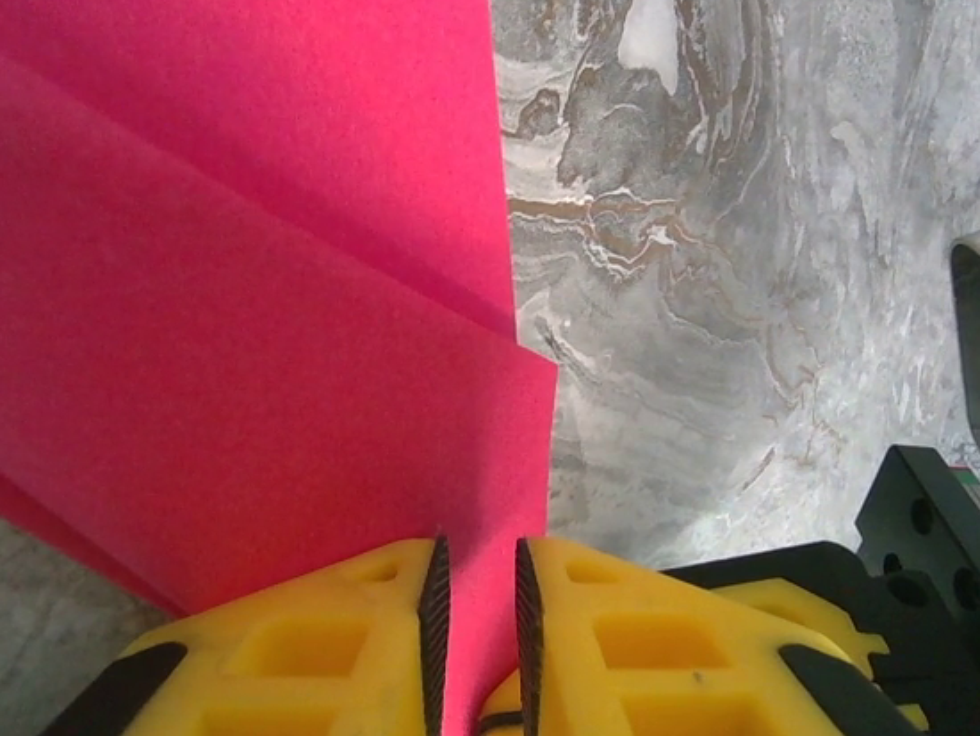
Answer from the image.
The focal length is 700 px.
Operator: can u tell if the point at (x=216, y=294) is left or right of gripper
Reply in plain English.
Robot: I'm going with left.
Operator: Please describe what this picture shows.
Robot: A gripper with two jaws is positioned over a folded sheet of flat, flexible material lying on a marbled surface.
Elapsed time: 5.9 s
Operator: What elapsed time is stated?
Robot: The stated elapsed time is 5.9 s.
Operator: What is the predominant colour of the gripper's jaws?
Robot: Yellow, with black parts
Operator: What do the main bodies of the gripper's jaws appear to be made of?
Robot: They appear to be made of plastic.
